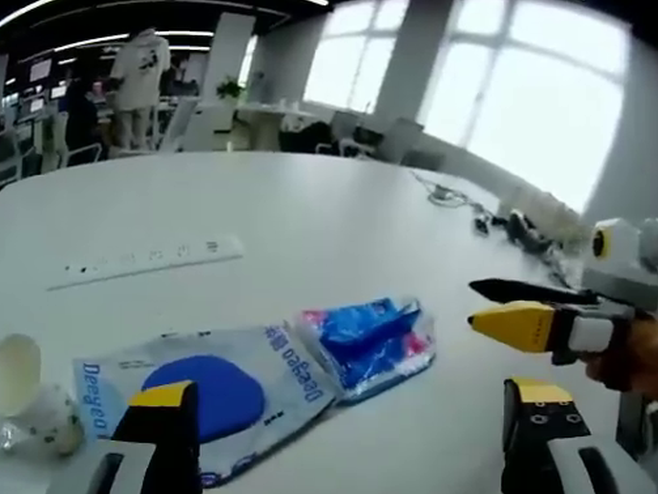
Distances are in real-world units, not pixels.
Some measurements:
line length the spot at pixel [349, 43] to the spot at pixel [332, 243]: 3.80 m
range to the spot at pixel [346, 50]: 3.13 m
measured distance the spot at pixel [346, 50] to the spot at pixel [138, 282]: 4.00 m
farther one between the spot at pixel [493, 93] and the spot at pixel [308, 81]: The spot at pixel [308, 81]
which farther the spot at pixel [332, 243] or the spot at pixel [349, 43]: The spot at pixel [349, 43]
